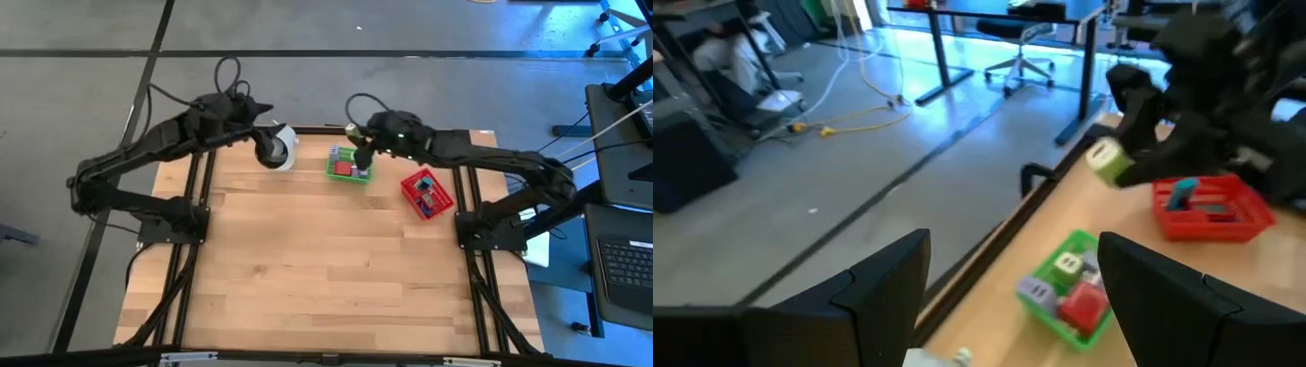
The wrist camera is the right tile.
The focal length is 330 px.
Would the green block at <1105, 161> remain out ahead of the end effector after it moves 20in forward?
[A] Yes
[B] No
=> B
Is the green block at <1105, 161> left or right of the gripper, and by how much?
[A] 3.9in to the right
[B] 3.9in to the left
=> A
